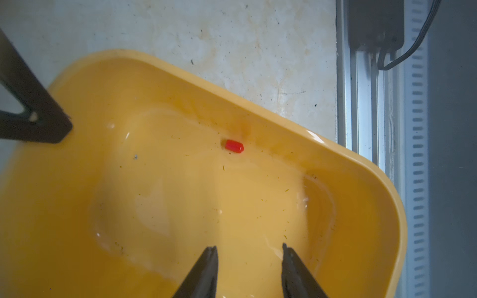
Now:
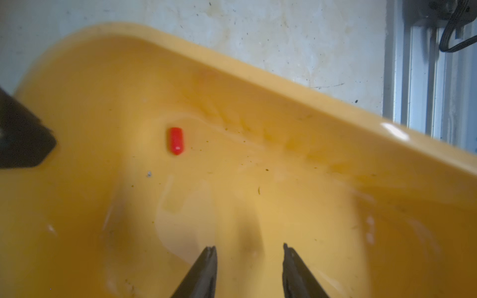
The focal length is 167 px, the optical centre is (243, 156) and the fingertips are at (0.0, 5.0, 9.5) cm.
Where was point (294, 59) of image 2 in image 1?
[265, 72]
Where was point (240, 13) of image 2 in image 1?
[224, 37]
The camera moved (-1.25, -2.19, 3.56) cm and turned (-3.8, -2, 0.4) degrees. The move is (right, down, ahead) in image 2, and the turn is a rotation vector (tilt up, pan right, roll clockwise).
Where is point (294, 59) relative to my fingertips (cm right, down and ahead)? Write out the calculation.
Match in image 1: (265, 72)
Lens distortion: small
Without the rotation = (265, 72) rotated by (3.8, 2, -0.4) degrees = (271, 57)
Shift in x = 271 - 294 = -23 px
Pixels from centre = 271 - 243 = 28 px
Depth = (focal length * move right - pixels from centre * move ahead) / shift = (167 * (-1.25) - 28 * 3.56) / (-23) = (-208.75 - 99.68) / (-23) = -308.43 / (-23) = 13.4 cm
Right of the camera ≈ 4.0 cm
Down from the camera ≈ -7.3 cm
From the fingertips = (right, down, depth) - fingertips = (4.0, -7.3, 13.4) - (0.0, 5.0, 9.5) = (4.0, -12.3, 3.9) cm
Would closing now pinch that exact spot? no
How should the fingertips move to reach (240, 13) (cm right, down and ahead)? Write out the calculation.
Match in image 1: (224, 37)
Lens distortion: small
Without the rotation = (224, 37) rotated by (3.8, 2, -0.4) degrees = (228, 20)
Shift in x = 228 - 240 = -12 px
Pixels from centre = 228 - 243 = -15 px
Depth = (focal length * move right - pixels from centre * move ahead) / shift = (167 * (-1.25) - (-15) * 3.56) / (-12) = (-208.75 - (-53.4)) / (-12) = -155.35 / (-12) = 12.9 cm
Right of the camera ≈ -0.3 cm
Down from the camera ≈ -10.4 cm
From the fingertips = (right, down, depth) - fingertips = (-0.3, -10.4, 12.9) - (0.0, 5.0, 9.5) = (-0.3, -15.4, 3.4) cm
Would closing now pinch that exact spot? no
